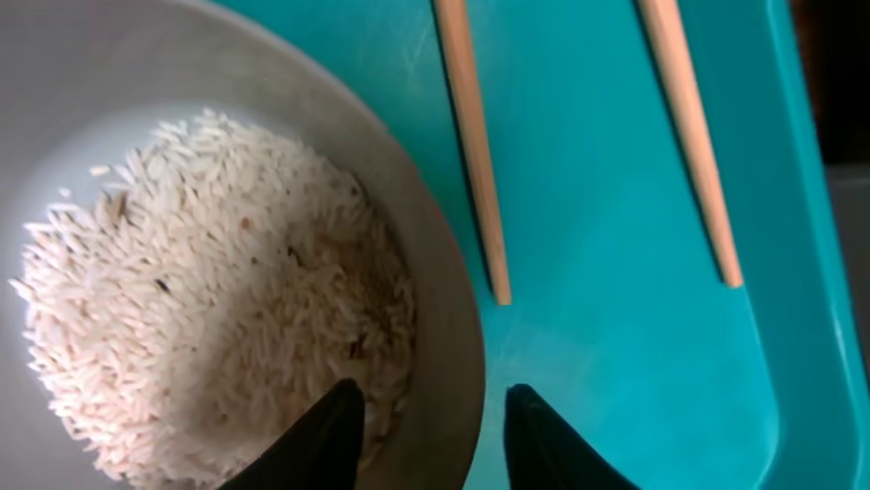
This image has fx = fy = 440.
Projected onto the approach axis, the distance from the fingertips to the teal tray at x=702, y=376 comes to 2.9 centimeters.
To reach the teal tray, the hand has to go right.
